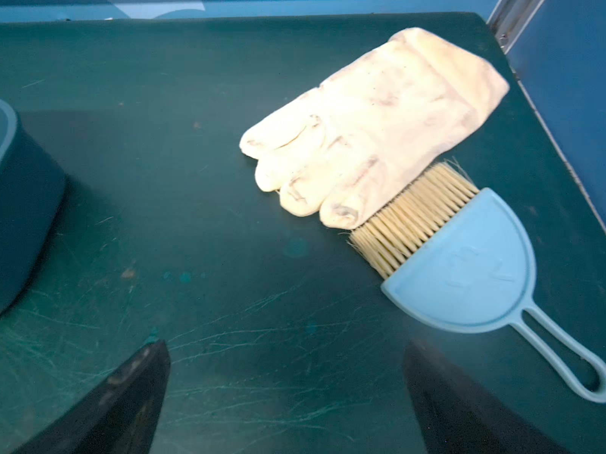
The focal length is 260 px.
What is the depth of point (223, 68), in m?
0.315
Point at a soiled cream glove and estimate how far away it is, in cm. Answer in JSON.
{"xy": [343, 147], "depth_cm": 23.7}
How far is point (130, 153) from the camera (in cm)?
25.6
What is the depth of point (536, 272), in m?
0.192
